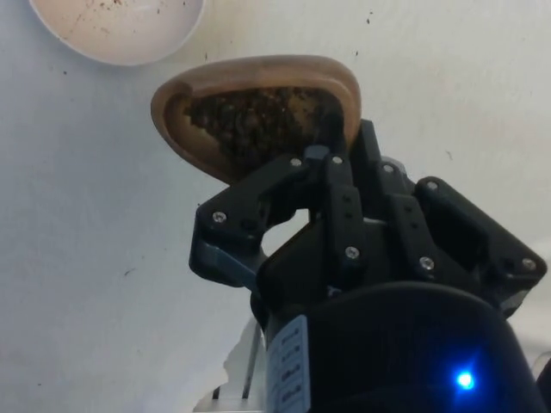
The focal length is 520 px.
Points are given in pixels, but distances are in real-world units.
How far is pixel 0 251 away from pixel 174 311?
0.19 meters

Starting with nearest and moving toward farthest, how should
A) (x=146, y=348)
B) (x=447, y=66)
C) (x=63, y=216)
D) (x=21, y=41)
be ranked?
(x=21, y=41) → (x=447, y=66) → (x=63, y=216) → (x=146, y=348)

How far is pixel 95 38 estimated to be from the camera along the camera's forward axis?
0.39 m

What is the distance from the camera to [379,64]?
460 mm

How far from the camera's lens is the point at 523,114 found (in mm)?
505

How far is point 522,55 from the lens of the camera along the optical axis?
46.9 centimetres

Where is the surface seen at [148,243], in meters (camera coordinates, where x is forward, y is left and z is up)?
(0.549, 0.134, -0.029)

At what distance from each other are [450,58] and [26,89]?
36.4cm

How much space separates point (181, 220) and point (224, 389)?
28.4cm

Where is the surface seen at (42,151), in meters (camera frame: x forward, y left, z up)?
(0.475, 0.211, 0.058)

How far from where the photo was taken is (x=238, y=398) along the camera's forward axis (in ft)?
2.36

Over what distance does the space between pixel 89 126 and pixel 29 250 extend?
0.16 m

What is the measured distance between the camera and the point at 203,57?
1.446ft

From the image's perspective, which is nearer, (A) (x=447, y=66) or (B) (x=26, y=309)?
(A) (x=447, y=66)

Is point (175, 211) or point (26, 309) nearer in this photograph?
point (175, 211)

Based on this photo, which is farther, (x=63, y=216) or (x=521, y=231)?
(x=521, y=231)

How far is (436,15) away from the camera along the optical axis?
0.44 meters

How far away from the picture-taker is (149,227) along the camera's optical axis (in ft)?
1.76

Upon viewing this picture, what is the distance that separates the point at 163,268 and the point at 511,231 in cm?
39.0

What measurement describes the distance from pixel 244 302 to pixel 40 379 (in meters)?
0.28

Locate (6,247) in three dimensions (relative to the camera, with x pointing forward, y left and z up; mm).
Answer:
(532, 272, -32)

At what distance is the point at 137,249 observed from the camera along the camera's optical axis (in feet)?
1.81

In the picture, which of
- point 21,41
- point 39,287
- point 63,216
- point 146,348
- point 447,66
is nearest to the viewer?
point 21,41
